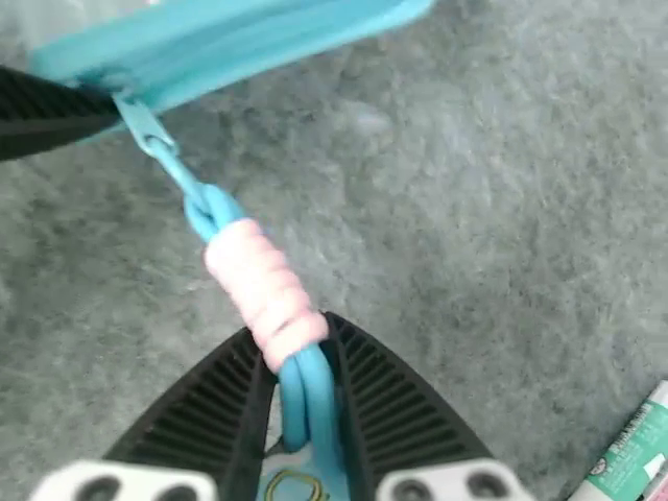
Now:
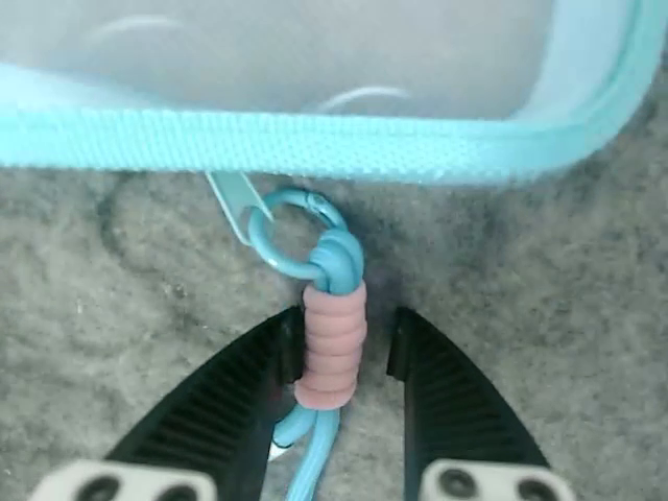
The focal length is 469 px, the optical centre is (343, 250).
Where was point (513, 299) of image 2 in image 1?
[438, 294]
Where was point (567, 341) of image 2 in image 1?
[466, 327]
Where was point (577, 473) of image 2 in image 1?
[468, 421]
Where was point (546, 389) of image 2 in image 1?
[452, 357]
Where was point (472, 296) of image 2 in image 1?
[417, 289]
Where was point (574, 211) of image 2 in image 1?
[473, 250]
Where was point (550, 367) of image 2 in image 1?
[456, 342]
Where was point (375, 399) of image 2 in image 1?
hidden
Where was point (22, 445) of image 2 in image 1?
[109, 343]
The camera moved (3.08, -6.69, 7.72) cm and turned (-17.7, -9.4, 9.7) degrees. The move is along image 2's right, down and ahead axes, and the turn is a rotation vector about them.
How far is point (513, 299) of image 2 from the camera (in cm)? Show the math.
Match in image 1: (438, 294)
Lens distortion: small
Without the rotation = (438, 294) rotated by (17.7, 9.4, -9.7) degrees = (519, 121)
Disparity in y = 121 − 299 = -178 px
Pixels from centre = 121 − 250 = -129 px
Depth = (focal length × move down − pixels from centre × move ahead) / disparity = (469 × (-6.69) − (-129) × 7.72) / (-178) = (-3137.61 − (-995.88)) / (-178) = -2141.73 / (-178) = 12.0 cm
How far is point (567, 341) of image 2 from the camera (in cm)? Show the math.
Match in image 1: (466, 327)
Lens distortion: small
Without the rotation = (466, 327) rotated by (17.7, 9.4, -9.7) degrees = (553, 151)
Disparity in y = 151 − 341 = -190 px
Pixels from centre = 151 − 250 = -99 px
Depth = (focal length × move down − pixels from centre × move ahead) / disparity = (469 × (-6.69) − (-99) × 7.72) / (-190) = (-3137.61 − (-764.28)) / (-190) = -2373.33 / (-190) = 12.5 cm
